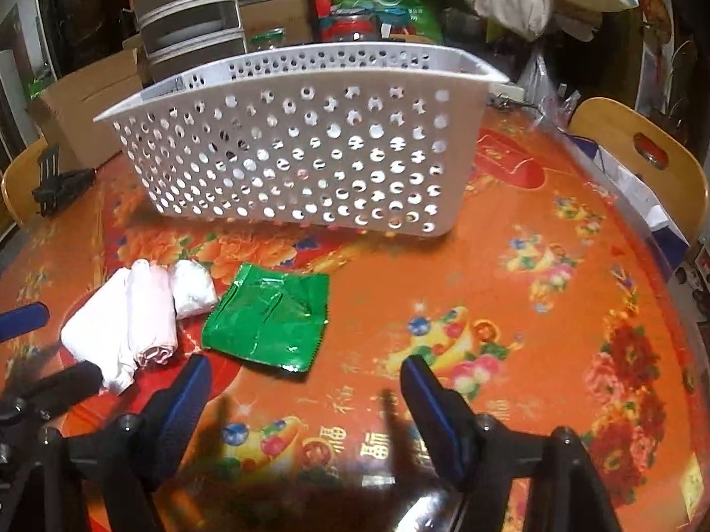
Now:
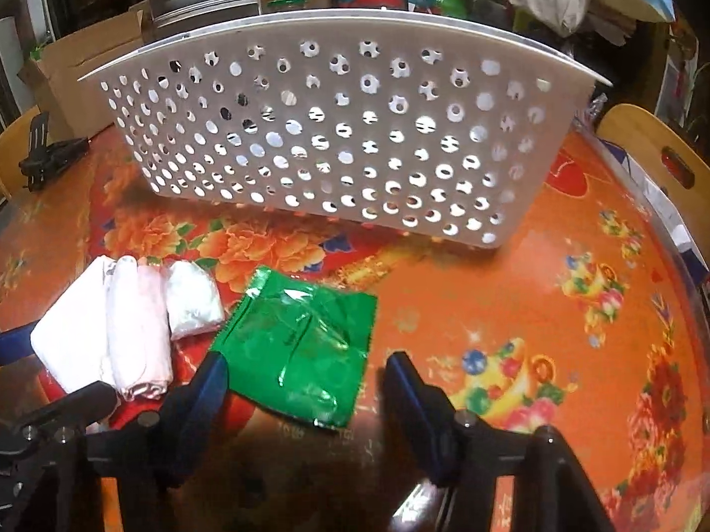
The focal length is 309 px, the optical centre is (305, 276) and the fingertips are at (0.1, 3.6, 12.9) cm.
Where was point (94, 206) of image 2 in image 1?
[106, 227]
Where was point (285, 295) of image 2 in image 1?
[263, 282]
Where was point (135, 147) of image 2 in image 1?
[142, 174]
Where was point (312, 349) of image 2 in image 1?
[281, 316]
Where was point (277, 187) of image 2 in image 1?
[257, 202]
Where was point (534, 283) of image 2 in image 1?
[478, 262]
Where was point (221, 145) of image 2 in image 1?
[212, 171]
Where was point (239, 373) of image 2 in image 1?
[226, 337]
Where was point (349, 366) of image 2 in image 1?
[310, 328]
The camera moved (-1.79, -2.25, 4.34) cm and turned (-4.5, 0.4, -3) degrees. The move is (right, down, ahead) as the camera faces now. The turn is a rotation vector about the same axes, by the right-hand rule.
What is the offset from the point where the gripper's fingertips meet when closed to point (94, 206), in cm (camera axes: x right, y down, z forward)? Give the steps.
Same point in image 1: (106, 227)
Lens distortion: too large to triangulate
Depth by eye ≈ 25.2 cm
Right of the camera ≈ -21.1 cm
Down from the camera ≈ -7.0 cm
From the fingertips = (right, down, depth) - fingertips = (-21.1, -7.0, 25.2) - (0.1, 3.6, 12.9) = (-21.2, -10.6, 12.3) cm
Would the fingertips close on that exact spot? no
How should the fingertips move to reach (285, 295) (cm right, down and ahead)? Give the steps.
Same point in image 1: (263, 282)
Lens distortion: small
Corrected for the turn = (263, 282) rotated by (4.5, -0.4, 3) degrees = (261, 255)
Disparity in y = 255 - 295 = -40 px
Pixels from centre = 255 - 276 = -21 px
Depth = (focal length × move down - pixels from centre × move ahead) / disparity = (309 × (-2.25) - (-21) × 4.34) / (-40) = (-695.25 - (-91.14)) / (-40) = -604.11 / (-40) = 15.1 cm
Right of the camera = (x - centre x) × depth / focal length = (285 - 305) × 15.1 / 309 = -1.0 cm
Down from the camera = (y - centre y) × depth / focal length = (295 - 276) × 15.1 / 309 = 0.9 cm
From the fingertips = (right, down, depth) - fingertips = (-1.0, 0.9, 15.1) - (0.1, 3.6, 12.9) = (-1.1, -2.7, 2.2) cm
Would the fingertips close on that exact spot? no
